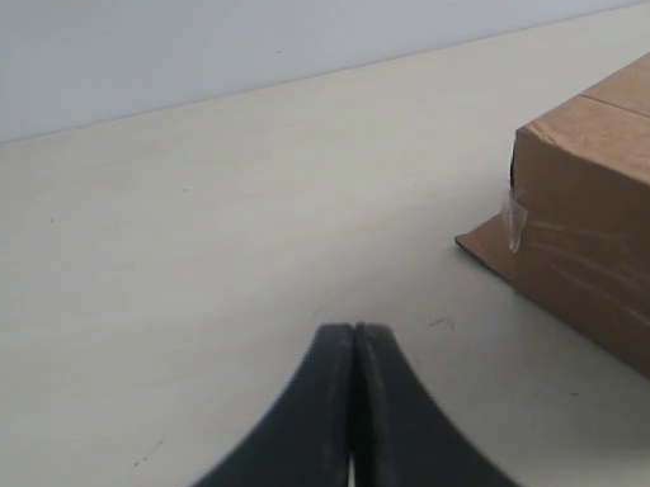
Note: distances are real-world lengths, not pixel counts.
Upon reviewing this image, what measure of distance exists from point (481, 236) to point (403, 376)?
31.6 centimetres

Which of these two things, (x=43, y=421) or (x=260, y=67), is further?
(x=260, y=67)

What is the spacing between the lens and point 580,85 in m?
0.529

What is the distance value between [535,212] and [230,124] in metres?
0.376

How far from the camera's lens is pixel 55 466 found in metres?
0.341

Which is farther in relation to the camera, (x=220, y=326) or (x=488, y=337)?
(x=220, y=326)

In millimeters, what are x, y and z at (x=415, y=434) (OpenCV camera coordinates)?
(11, 24, 80)

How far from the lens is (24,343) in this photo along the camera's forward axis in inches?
16.62

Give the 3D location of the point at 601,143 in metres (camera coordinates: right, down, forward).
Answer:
(0.125, -0.045, 0.276)

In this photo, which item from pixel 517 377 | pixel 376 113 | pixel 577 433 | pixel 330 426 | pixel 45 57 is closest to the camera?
pixel 330 426

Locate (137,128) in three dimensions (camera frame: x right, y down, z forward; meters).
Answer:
(-0.193, -0.119, 0.649)

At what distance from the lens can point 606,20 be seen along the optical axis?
622mm

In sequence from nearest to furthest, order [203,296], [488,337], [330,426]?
[330,426] → [488,337] → [203,296]

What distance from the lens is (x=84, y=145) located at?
643mm

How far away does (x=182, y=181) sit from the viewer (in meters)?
0.544

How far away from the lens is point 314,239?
44.1 cm

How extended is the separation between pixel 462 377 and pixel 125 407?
18.6cm

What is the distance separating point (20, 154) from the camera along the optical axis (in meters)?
0.657

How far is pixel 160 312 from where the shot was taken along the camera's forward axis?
415 millimetres

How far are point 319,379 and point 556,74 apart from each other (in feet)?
1.757

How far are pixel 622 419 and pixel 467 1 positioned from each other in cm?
47.4

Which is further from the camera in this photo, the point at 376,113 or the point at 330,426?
the point at 376,113

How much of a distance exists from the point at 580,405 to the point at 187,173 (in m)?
0.379
